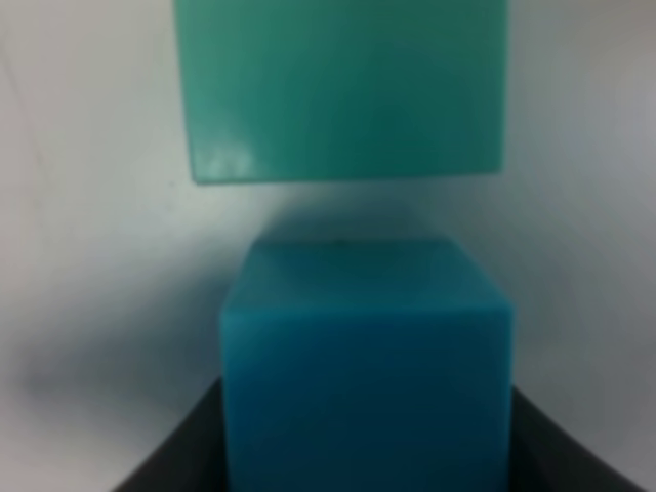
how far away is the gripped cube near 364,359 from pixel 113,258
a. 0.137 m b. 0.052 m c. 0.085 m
b
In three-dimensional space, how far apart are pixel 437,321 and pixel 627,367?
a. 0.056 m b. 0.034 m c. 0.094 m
a
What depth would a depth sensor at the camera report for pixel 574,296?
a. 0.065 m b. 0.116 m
b
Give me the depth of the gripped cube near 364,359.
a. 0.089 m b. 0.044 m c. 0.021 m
a
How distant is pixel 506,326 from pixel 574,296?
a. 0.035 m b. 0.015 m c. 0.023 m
a
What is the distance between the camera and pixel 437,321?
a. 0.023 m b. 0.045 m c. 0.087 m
c
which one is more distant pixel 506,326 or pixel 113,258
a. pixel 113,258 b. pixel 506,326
a
